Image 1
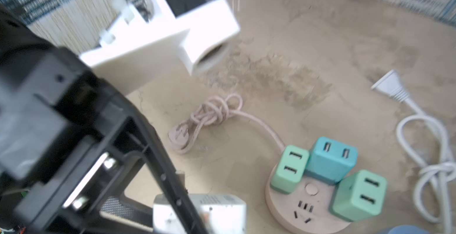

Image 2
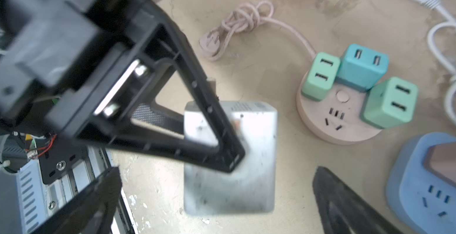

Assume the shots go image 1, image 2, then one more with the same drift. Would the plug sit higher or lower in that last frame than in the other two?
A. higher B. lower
A.
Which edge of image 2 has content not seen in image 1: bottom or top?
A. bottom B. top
A.
